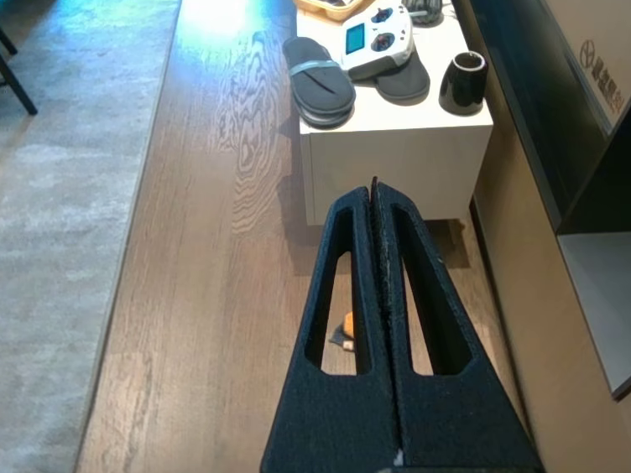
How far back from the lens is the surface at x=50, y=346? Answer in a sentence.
It's roughly 124 cm from the lens.
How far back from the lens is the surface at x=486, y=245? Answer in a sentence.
It's roughly 130 cm from the lens.
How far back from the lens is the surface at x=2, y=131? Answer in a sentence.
It's roughly 168 cm from the lens.
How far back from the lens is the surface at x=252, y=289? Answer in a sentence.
It's roughly 132 cm from the lens.
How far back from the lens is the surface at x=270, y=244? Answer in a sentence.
It's roughly 140 cm from the lens.
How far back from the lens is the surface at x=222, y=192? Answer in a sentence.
It's roughly 151 cm from the lens.
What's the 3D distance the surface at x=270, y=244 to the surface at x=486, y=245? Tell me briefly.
Just about 54 cm.
